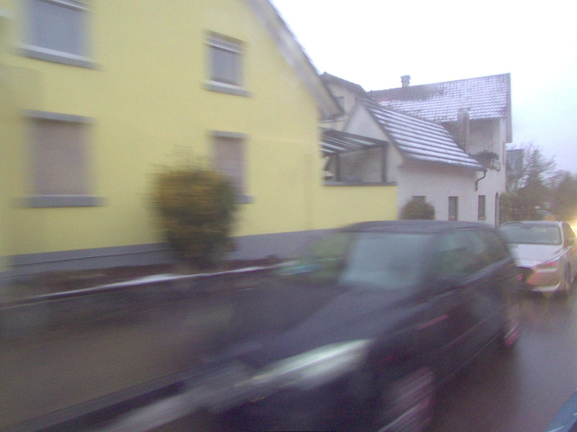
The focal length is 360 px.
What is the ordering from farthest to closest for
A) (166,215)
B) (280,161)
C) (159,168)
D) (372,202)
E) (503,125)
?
1. (503,125)
2. (372,202)
3. (280,161)
4. (159,168)
5. (166,215)

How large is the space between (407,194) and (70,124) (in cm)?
989

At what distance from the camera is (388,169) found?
39.8ft

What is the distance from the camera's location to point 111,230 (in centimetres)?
756

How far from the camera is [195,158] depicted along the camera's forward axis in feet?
26.6

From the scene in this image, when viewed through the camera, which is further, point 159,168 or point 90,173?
point 159,168

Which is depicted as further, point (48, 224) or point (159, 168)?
point (159, 168)

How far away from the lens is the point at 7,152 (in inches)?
257

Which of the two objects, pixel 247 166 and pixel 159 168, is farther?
pixel 247 166

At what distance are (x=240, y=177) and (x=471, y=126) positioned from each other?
12.7m

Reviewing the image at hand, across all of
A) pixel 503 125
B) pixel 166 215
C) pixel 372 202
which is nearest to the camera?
pixel 166 215

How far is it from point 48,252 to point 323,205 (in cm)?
691

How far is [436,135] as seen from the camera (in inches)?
596

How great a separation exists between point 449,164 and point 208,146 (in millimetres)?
9698

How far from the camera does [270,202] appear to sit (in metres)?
9.77

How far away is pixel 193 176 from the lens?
271 inches

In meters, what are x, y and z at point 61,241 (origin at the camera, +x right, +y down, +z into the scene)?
(-4.34, 0.46, 7.04)

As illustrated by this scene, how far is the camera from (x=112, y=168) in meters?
7.54

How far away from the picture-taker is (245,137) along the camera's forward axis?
9157 millimetres

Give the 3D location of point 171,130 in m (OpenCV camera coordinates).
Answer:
(-2.64, -1.87, 8.18)

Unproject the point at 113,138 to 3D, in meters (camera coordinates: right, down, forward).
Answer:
(-3.61, -1.55, 7.50)

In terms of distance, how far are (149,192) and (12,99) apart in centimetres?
273

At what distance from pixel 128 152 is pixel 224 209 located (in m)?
2.49
